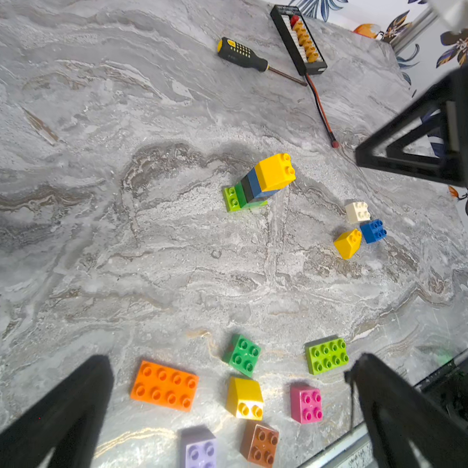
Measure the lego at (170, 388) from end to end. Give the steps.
True size ≈ 6.2 cm
Edge pixels: (136, 379), (194, 395)
Size in pixels = √((194 - 136)² + (395 - 379)²) = 60 px
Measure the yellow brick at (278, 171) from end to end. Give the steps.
True size ≈ 4.0 cm
Edge pixels: (258, 178), (292, 167)
Size in pixels = √((292 - 258)² + (178 - 167)²) = 36 px
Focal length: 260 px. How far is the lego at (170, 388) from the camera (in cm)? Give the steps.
Distance from the camera = focal length × true size / size in pixels = 260 × 6.2 / 60 = 26.9 cm
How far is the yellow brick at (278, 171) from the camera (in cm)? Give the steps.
Distance from the camera = focal length × true size / size in pixels = 260 × 4.0 / 36 = 28.9 cm
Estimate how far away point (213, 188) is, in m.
0.363
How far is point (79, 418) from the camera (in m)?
0.081
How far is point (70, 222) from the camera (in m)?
0.279
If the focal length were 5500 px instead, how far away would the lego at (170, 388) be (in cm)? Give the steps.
Distance from the camera = focal length × true size / size in pixels = 5500 × 6.2 / 60 = 568.3 cm
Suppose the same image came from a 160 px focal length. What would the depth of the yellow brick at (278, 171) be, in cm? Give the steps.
Distance from the camera = focal length × true size / size in pixels = 160 × 4.0 / 36 = 17.8 cm
